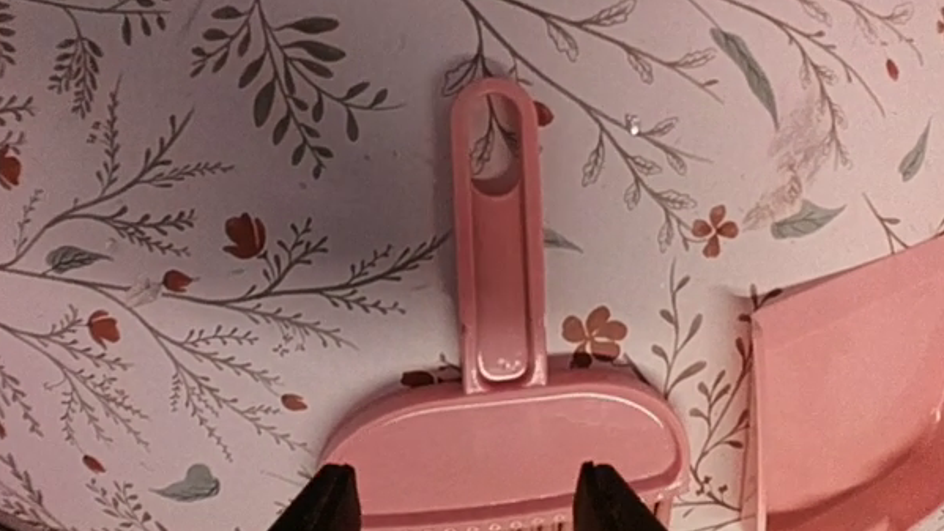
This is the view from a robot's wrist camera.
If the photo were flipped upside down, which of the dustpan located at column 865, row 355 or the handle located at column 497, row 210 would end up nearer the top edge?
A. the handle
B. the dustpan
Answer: B. the dustpan
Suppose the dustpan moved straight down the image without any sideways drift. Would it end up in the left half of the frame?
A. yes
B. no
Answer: B. no
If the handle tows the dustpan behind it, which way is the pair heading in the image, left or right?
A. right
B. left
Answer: B. left
